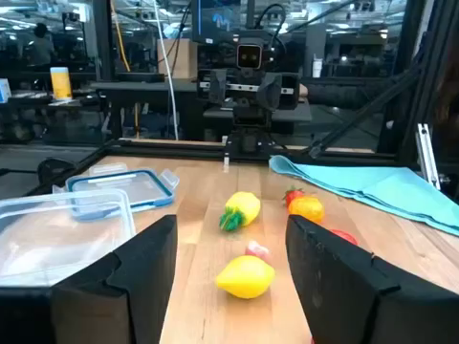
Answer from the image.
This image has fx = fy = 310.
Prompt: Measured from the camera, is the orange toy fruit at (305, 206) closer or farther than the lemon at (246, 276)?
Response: farther

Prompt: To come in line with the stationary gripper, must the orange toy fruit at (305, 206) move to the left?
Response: Yes

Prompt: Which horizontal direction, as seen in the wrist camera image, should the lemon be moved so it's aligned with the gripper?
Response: left

